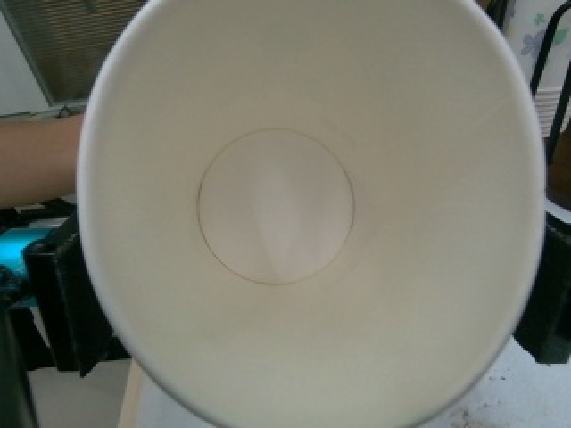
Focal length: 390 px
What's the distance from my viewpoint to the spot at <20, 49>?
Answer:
2009 mm
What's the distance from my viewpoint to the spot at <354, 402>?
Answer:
65 mm
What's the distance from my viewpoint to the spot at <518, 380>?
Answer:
209 mm
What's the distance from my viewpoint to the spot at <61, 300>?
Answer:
59 mm
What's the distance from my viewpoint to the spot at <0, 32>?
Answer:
1960 mm
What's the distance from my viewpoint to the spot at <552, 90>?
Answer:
343 mm
